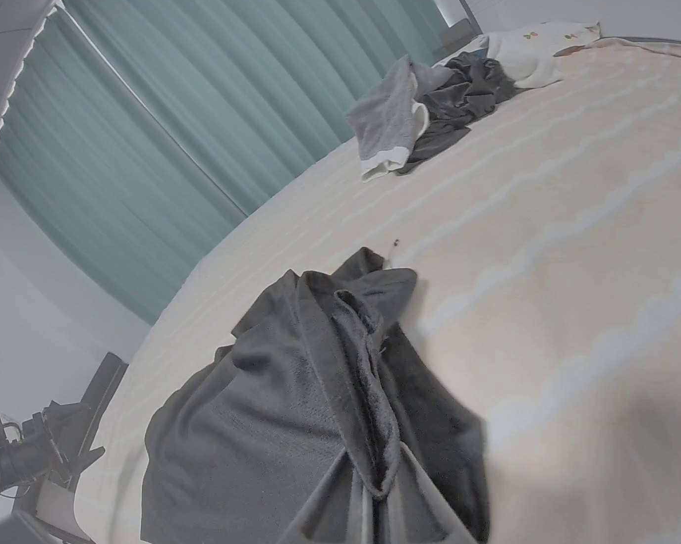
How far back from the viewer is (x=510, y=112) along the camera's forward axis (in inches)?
12.38

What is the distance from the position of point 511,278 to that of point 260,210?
118.6 cm

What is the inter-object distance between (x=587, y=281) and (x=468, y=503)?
0.384 feet

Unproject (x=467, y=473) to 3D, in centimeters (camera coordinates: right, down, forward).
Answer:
(4.6, 7.3, 6.9)

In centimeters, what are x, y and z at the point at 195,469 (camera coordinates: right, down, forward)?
(-11.8, 14.7, 15.0)

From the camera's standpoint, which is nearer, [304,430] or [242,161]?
[304,430]

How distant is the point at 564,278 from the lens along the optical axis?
0.342ft

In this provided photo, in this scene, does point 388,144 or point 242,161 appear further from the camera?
point 242,161

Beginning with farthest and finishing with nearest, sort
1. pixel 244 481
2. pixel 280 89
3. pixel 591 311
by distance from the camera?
pixel 280 89, pixel 244 481, pixel 591 311

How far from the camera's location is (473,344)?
11.5 cm

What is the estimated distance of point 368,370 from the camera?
0.11 m

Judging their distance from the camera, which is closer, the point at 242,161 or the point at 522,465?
the point at 522,465

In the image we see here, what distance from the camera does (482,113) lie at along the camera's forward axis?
35.4cm

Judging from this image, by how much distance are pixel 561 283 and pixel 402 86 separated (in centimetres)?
37.4

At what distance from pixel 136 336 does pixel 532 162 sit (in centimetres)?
290.3

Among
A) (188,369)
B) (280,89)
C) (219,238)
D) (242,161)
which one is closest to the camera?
(188,369)

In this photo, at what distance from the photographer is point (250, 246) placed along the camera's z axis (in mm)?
683

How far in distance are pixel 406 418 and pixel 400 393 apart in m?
0.01

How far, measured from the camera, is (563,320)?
0.299 ft

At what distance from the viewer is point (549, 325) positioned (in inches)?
3.70

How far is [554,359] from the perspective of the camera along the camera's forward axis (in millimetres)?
83

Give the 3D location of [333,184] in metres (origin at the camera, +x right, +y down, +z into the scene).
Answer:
(-0.018, -0.201, 0.585)

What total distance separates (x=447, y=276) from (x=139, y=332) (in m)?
2.85
